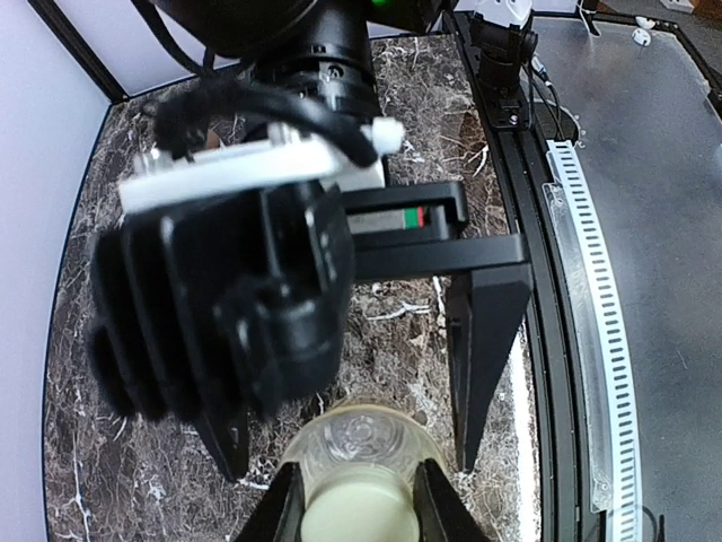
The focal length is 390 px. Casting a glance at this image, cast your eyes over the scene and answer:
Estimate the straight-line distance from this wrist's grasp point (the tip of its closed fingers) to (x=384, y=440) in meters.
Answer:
0.03

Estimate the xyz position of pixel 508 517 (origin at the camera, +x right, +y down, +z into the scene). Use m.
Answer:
(0.167, 0.261, 0.333)

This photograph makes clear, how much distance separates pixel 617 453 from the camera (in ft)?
1.08

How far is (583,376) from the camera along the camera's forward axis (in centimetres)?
36.9

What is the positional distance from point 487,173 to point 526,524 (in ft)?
1.40

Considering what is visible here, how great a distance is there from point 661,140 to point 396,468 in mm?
640

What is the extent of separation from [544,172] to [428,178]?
160 millimetres

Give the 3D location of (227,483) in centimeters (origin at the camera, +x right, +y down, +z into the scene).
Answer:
(-14.6, 24.7, 39.1)

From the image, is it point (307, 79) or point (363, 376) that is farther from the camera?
point (363, 376)

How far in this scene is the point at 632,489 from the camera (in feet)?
1.02

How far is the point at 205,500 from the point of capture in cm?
38.6

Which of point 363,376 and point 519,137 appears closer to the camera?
point 363,376

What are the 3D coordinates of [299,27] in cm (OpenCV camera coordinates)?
(-1.8, -8.5, 11.6)

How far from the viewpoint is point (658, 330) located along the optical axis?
1.201 ft

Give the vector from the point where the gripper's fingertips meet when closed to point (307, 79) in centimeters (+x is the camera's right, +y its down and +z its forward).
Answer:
(-1.9, -12.4, 3.7)

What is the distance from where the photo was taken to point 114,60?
0.64 m

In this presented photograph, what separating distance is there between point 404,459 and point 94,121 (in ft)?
2.86

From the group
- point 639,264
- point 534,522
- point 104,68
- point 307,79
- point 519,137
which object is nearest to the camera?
point 307,79

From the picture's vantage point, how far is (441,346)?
1.346ft

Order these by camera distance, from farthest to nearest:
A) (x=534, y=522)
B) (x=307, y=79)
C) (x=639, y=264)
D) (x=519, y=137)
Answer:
(x=519, y=137), (x=639, y=264), (x=534, y=522), (x=307, y=79)

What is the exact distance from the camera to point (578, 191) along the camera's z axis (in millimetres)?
443

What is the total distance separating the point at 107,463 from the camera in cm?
41.6

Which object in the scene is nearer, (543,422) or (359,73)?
(359,73)

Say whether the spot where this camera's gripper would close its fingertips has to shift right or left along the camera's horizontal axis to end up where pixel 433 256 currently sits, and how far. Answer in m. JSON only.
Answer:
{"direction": "right", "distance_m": 0.021}

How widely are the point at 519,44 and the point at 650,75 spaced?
35.3 cm

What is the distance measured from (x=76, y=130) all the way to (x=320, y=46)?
74.5cm

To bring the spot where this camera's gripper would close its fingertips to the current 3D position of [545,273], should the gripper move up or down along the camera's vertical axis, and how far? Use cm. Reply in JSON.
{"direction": "up", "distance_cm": 5.2}
